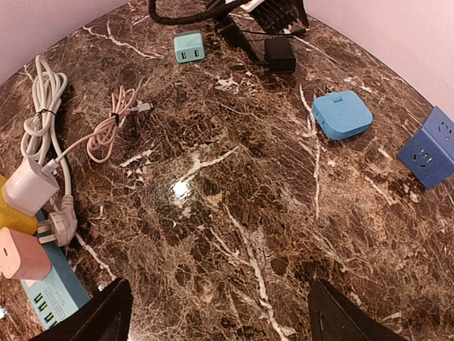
1. If someone blew on the teal power strip from the side facing the middle of the photo, which way would it drift in the image, left or right?
left
2. Which side of the gripper, left or right, faces away from the teal power strip in the camera image?
right
3. For someone facing the lens head-on, which arm, right or left, could reach the pink plug without crossing their body?
right
4. Rotating the image by a half turn, which half holds the pink plug, left or right?
right
